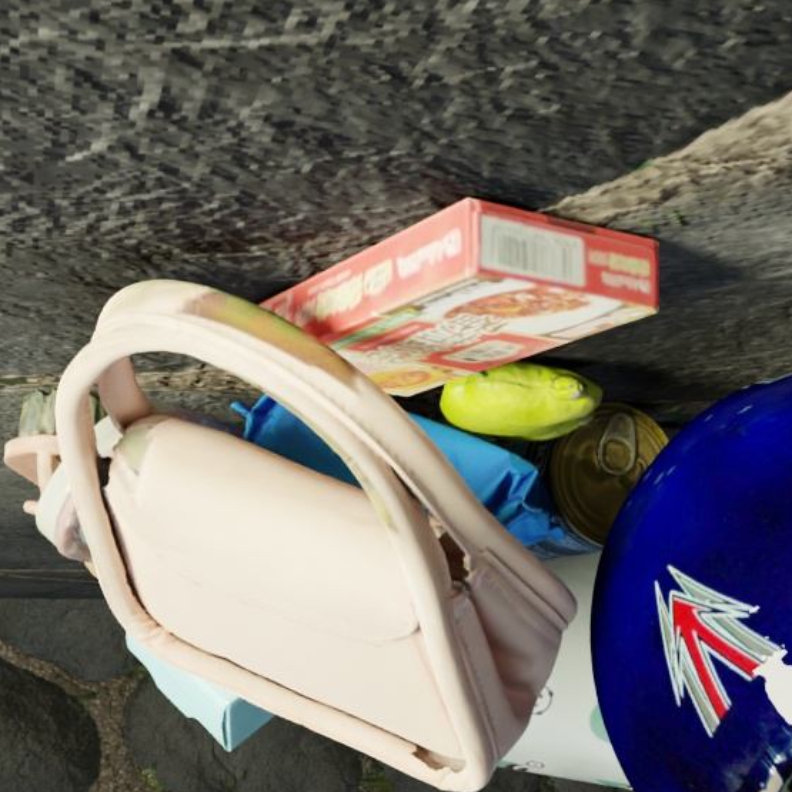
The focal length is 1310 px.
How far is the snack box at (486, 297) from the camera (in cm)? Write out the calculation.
Edges: (322, 342), (647, 237)
Real size ≈ 11.8 cm
Size in pixels = √((647 - 322)² + (342 - 237)²) = 342 px
Distance from the camera = focal length × real size / size in pixels = 1310 × 11.8 / 342 = 45.2 cm
